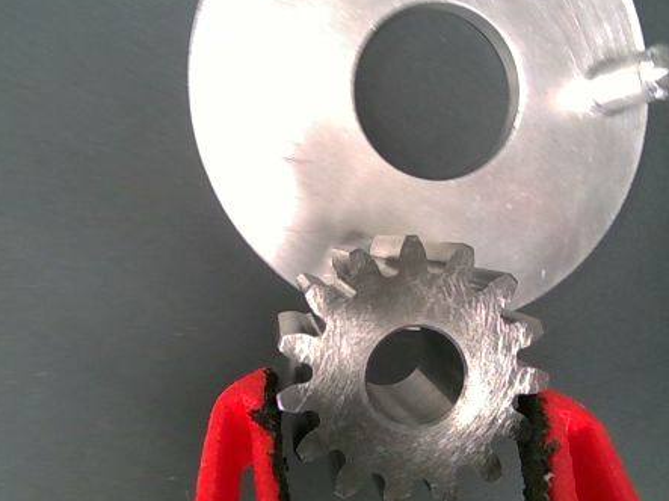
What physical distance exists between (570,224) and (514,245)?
20 mm

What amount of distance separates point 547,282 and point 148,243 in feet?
0.377

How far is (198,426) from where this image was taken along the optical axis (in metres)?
0.162

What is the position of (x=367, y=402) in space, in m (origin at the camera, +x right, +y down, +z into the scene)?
(0.005, 0.021, 0.080)

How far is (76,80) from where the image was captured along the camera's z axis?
0.150 meters

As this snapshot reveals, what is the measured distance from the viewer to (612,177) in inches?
6.95

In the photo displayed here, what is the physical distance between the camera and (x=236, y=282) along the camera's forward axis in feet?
0.531

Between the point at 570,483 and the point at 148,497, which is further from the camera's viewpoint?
the point at 148,497

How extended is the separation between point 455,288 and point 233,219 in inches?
3.44

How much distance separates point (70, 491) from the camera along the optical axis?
15.6cm

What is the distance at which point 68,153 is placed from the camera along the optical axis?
0.151 m

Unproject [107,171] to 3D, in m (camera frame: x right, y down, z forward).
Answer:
(-0.059, -0.021, 0.153)

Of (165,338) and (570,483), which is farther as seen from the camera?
(165,338)

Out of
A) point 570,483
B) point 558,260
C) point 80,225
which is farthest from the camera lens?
point 558,260

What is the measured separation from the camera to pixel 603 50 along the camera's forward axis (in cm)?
17.3

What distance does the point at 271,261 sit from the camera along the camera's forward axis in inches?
6.21

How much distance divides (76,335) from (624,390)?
0.550 ft

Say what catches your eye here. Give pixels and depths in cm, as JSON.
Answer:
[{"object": "silvery planetary gear", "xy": [346, 353], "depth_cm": 8.0}, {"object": "round silver disc", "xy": [301, 115], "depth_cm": 15.7}]
